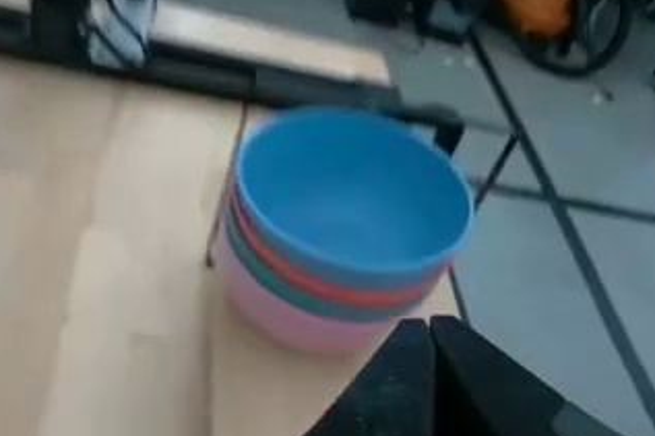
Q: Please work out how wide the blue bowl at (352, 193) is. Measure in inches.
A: 5.8
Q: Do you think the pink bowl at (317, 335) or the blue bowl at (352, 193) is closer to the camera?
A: pink bowl
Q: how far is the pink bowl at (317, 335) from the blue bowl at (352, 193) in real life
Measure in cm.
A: 11.3
